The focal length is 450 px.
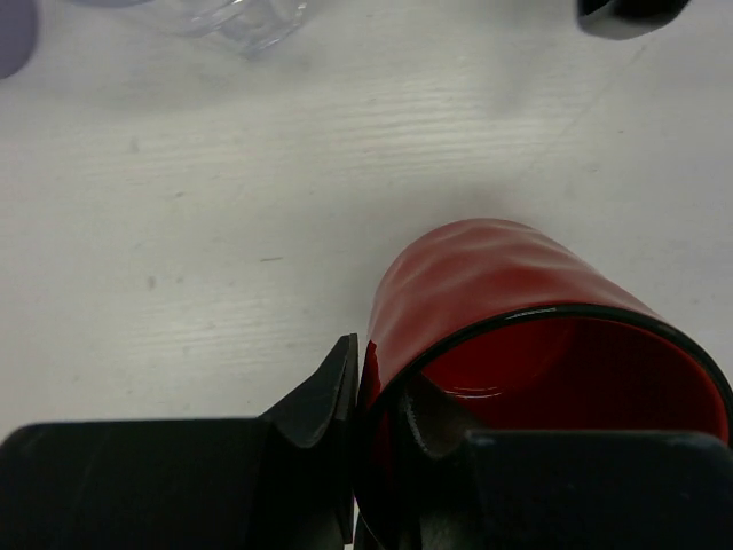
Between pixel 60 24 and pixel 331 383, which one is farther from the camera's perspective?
pixel 60 24

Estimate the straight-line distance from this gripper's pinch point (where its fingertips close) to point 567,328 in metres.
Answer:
0.078

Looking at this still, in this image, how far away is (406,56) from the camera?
19.4cm

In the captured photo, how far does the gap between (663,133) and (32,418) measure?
35.1 centimetres

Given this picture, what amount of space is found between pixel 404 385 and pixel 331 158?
5.35 inches

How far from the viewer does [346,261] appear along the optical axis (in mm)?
215

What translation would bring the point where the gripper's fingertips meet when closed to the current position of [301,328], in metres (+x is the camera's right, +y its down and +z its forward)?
(-0.035, 0.005, 0.075)

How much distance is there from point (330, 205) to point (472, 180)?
6.6 centimetres

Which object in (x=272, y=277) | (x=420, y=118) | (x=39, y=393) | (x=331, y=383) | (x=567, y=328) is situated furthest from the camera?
(x=39, y=393)

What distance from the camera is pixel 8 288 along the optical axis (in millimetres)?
233

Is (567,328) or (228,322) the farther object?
(228,322)

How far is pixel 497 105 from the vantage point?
19.5 centimetres

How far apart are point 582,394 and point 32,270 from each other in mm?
264

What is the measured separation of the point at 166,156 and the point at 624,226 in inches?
8.42

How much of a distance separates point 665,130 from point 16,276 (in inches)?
12.61

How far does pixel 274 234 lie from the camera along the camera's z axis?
0.215m

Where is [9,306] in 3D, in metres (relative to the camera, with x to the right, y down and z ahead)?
(-0.194, 0.013, 0.236)

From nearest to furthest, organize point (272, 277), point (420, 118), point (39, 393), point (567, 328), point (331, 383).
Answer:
1. point (331, 383)
2. point (567, 328)
3. point (420, 118)
4. point (272, 277)
5. point (39, 393)

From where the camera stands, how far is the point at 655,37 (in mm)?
184

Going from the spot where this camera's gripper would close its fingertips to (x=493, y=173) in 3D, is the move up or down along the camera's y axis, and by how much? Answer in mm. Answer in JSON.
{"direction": "up", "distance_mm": 66}

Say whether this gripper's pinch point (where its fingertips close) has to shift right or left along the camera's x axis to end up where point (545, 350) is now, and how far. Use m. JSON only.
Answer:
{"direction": "right", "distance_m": 0.069}

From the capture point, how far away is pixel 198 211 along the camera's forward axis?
0.216 meters

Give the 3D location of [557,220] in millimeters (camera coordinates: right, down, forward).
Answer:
(82, -28, 203)

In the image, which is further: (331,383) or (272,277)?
(272,277)

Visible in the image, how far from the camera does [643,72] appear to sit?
187 millimetres

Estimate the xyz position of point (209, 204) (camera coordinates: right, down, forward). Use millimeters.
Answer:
(-80, -37, 215)

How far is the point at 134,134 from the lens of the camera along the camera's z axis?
211mm
